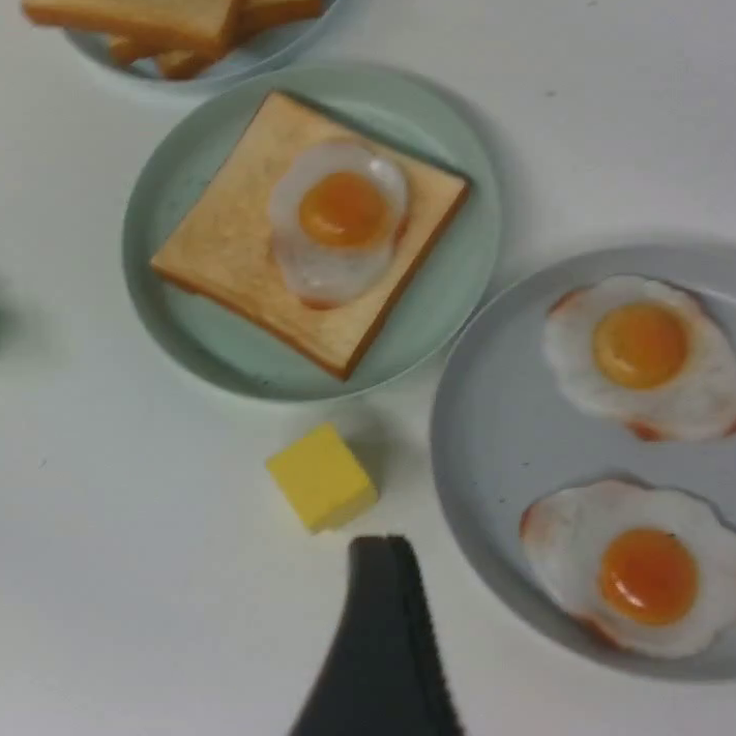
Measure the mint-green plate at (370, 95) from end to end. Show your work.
Physical size ≈ 18.8 cm
Edges: (123, 232), (500, 232)
Size in the image = 500 - 123 = 377 px
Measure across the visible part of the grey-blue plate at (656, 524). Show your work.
Physical size ≈ 18.5 cm
Edges: (656, 246), (656, 675)
Size in the image = 675 - 246 = 429 px
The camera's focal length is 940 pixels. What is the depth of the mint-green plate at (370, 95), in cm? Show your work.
Distance = focal length * physical size / size in the image = 940 * 18.8 / 377 = 46.9 cm
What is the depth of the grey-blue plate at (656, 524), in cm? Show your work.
Distance = focal length * physical size / size in the image = 940 * 18.5 / 429 = 40.5 cm
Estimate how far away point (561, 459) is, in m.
0.413
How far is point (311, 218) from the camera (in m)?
0.452
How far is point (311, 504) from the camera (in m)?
0.398
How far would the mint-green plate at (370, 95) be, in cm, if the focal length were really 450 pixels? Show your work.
Distance = focal length * physical size / size in the image = 450 * 18.8 / 377 = 22.4 cm
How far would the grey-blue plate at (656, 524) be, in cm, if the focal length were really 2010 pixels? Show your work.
Distance = focal length * physical size / size in the image = 2010 * 18.5 / 429 = 86.7 cm
